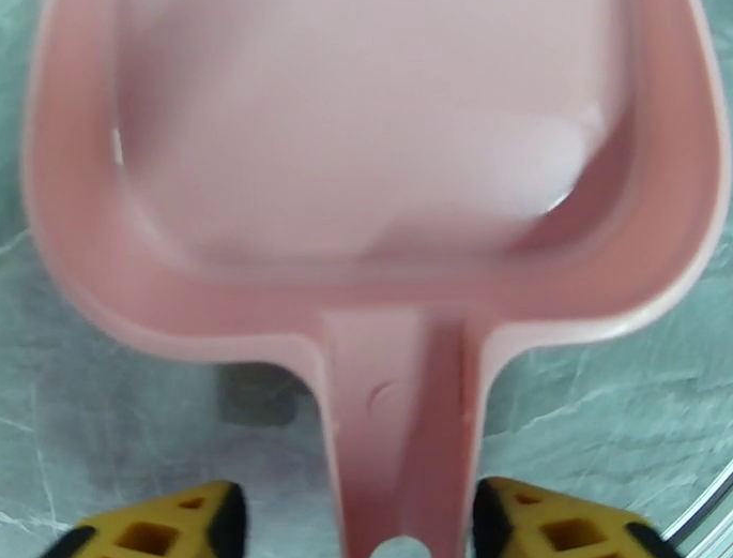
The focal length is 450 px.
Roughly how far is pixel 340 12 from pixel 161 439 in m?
0.118

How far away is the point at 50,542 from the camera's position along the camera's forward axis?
12.8cm

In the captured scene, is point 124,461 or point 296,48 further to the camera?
point 124,461

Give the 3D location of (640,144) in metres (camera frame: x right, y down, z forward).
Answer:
(0.067, -0.033, 0.091)

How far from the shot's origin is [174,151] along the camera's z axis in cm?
9.1

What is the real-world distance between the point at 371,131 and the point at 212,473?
3.92 inches

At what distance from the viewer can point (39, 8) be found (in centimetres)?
7.8

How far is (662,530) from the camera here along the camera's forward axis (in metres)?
0.128

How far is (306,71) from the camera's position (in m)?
0.087

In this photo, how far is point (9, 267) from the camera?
97 millimetres

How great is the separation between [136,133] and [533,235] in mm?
94

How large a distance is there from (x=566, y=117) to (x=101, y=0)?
11.7 centimetres

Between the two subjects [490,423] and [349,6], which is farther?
[490,423]

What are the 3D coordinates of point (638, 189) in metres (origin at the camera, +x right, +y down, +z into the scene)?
(0.066, -0.022, 0.092)

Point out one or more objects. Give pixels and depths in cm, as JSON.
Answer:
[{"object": "pink dustpan", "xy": [375, 136], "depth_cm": 9.1}]

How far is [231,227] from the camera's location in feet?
0.314

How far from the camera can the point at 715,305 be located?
10.3cm
